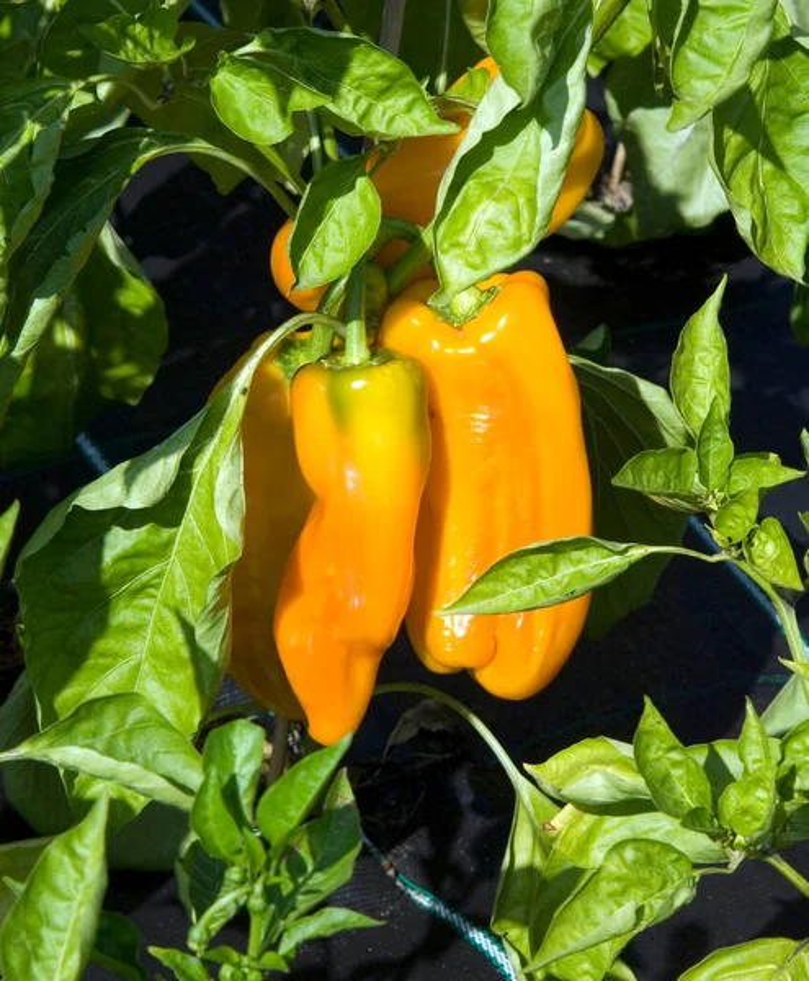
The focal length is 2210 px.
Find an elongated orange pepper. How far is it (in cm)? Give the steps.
Location: (494, 478)
Edge pixels: (491, 282), (500, 697)
Apparent size = √((500 - 491)² + (697 - 282)²) = 415 px
Physical size ≈ 15.2 cm
Depth = focal length × physical size / apparent size = 2210 × 15.2 / 415 = 80.9 cm
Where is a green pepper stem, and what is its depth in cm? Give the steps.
Location: (355, 319)
Edge pixels: (355, 363), (358, 262)
Apparent size = √((358 - 355)² + (363 - 262)²) = 101 px
Physical size ≈ 3.5 cm
Depth = focal length × physical size / apparent size = 2210 × 3.5 / 101 = 76.6 cm
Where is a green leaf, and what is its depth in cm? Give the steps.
Location: (141, 574)
Edge pixels: (49, 721), (249, 362)
Apparent size = √((249 - 49)² + (721 - 362)²) = 411 px
Physical size ≈ 14.3 cm
Depth = focal length × physical size / apparent size = 2210 × 14.3 / 411 = 76.9 cm
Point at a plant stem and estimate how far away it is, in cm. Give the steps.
Location: (476, 728)
Edge pixels: (393, 682), (541, 829)
Apparent size = √((541 - 393)² + (829 - 682)²) = 209 px
Physical size ≈ 8.0 cm
Depth = focal length × physical size / apparent size = 2210 × 8.0 / 209 = 84.6 cm
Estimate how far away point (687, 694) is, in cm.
109.1
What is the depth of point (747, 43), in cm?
64.4
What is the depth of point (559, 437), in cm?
80.8
